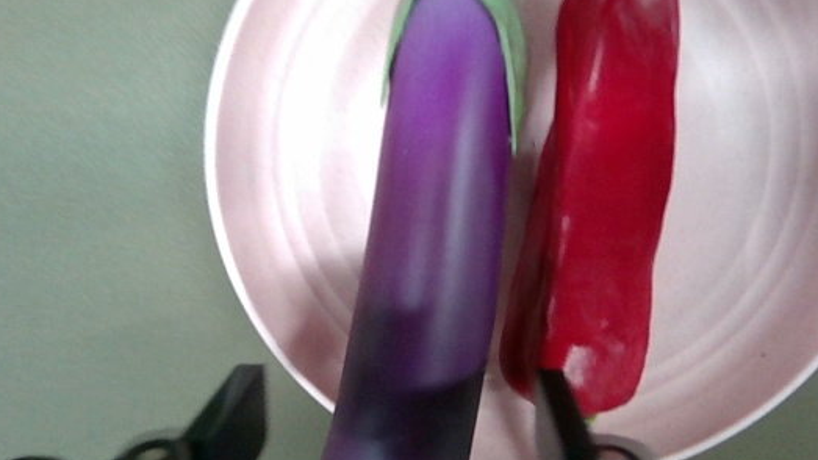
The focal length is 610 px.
How much up or down, in end-effector terms, separates the jaws' aim from the pink plate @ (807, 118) in centimetres? Digits only. Positive means down.
-8.1
How far forward of the tool tip is the pink plate, along the tool axis in centimetres? Digits only.
2.5
In a straight line, how far is the clamped eggplant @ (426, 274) from the fingertips in centimetres? Digits only.
4.6
quick check: the pink plate left or right of the tool tip
right
How far are the fingers' ends from the chili in centimetres? Digits only.
7.5
